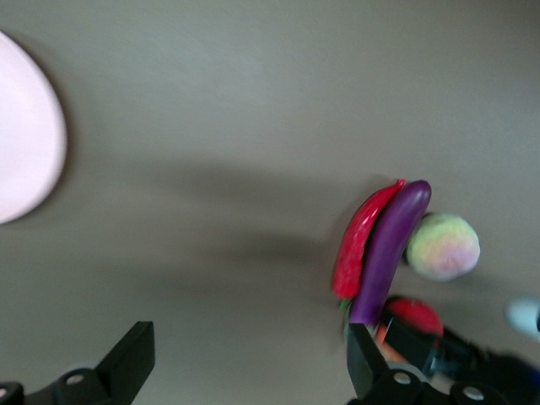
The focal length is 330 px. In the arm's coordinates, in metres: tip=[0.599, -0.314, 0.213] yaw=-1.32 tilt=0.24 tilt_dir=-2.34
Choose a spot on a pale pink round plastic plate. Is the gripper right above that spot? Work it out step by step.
Pale pink round plastic plate: at (32, 126)
Going straight down, the gripper lands at: (238, 207)
Offset right in the picture ≈ -0.197 m
Offset up in the picture ≈ 0.095 m
Picture right, in the arm's axes = (cos(yaw), sin(yaw)) = (cos(-1.32), sin(-1.32)) = (0.248, -0.969)
Picture up, in the arm's axes = (-sin(yaw), cos(yaw)) = (0.969, 0.248)
Move = offset right × picture right + offset up × picture up = -0.197 × (0.248, -0.969) + 0.095 × (0.969, 0.248) = (0.043, 0.214) m
Goal = tip + move = (0.599, -0.314) + (0.043, 0.214) = (0.642, -0.100) m
Length of the move = √(0.043² + 0.214²) = 0.218 m
Lined up (within 0.02 m)? 0.218 ≥ 0.02, so no
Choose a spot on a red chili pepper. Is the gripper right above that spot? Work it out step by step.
Red chili pepper: at (348, 272)
Going straight down, the gripper lands at: (238, 207)
Offset right in the picture ≈ 0.124 m
Offset up in the picture ≈ -0.080 m
Picture right, in the arm's axes = (cos(yaw), sin(yaw)) = (cos(-1.32), sin(-1.32)) = (0.248, -0.969)
Picture up, in the arm's axes = (-sin(yaw), cos(yaw)) = (0.969, 0.248)
Move = offset right × picture right + offset up × picture up = 0.124 × (0.248, -0.969) + (-0.080) × (0.969, 0.248) = (-0.047, -0.140) m
Goal = tip + move = (0.599, -0.314) + (-0.047, -0.140) = (0.552, -0.454) m
Length of the move = √((-0.047)² + (-0.140)²) = 0.148 m
Lined up (within 0.02 m)? 0.148 ≥ 0.02, so no
